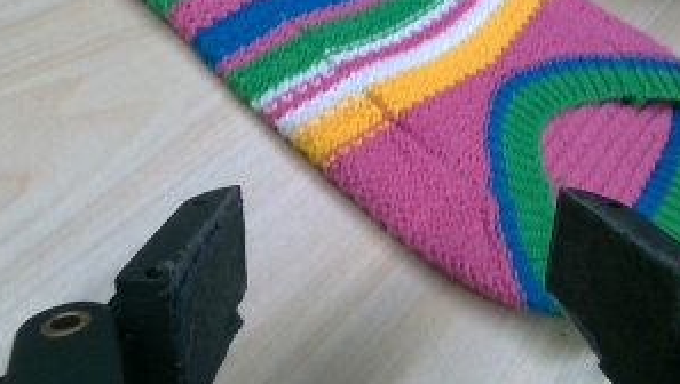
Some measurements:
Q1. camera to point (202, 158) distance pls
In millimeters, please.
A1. 152 mm.

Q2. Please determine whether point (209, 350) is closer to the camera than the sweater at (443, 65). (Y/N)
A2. Y.

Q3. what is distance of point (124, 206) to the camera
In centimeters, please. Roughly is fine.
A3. 14 cm.

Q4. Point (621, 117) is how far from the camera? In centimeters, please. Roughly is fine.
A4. 20 cm.

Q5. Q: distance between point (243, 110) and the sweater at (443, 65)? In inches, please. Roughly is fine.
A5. 3 in.

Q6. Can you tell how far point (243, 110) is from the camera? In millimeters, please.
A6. 164 mm.

